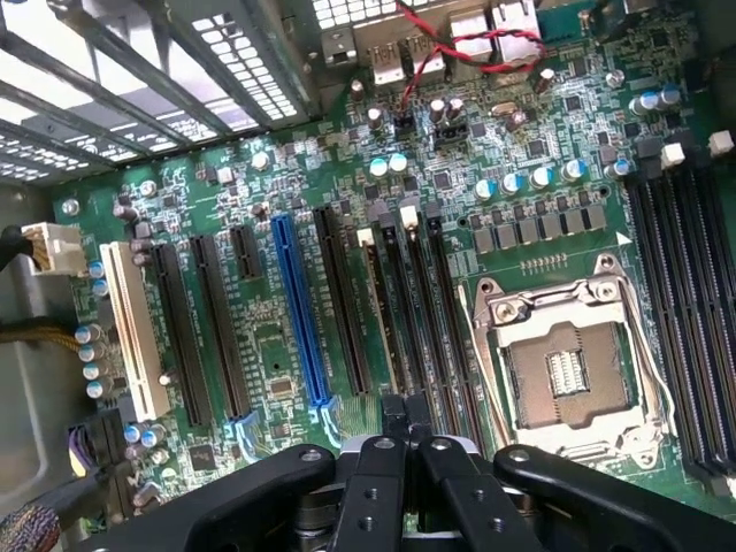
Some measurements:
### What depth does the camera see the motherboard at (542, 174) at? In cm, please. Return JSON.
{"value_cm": 20.2}

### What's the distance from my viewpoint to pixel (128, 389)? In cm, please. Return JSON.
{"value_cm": 22.7}

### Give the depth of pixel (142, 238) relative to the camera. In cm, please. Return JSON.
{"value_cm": 22.3}

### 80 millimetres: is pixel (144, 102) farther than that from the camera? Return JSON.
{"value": true}

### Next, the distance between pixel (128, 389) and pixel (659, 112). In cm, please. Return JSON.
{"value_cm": 28.8}

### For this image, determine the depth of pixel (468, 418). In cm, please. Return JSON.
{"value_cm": 21.2}

